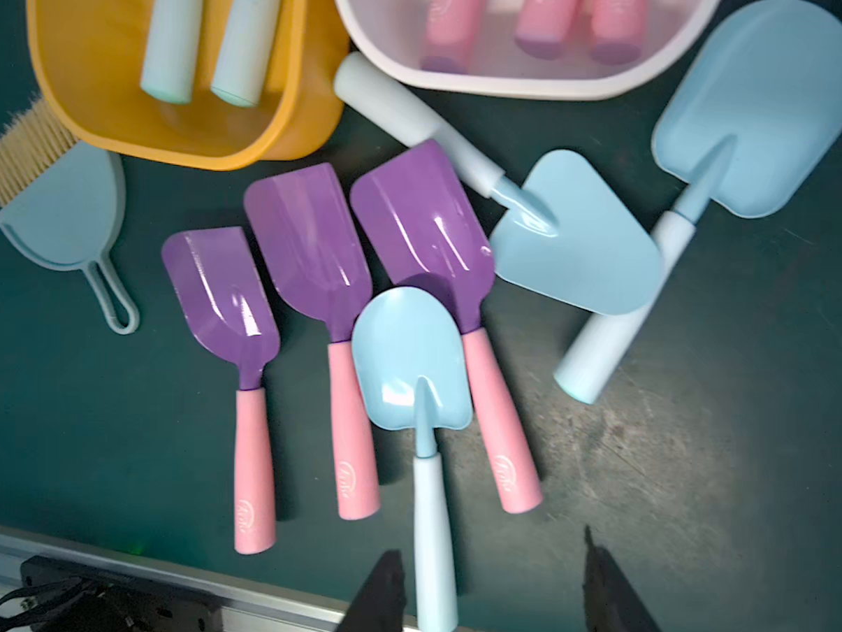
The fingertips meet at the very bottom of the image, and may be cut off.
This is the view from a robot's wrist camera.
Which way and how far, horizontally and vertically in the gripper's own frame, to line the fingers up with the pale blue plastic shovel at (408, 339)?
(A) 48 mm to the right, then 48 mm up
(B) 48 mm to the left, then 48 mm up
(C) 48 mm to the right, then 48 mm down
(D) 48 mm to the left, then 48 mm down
D

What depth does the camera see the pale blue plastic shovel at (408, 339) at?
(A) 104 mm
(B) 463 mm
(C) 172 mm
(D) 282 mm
D

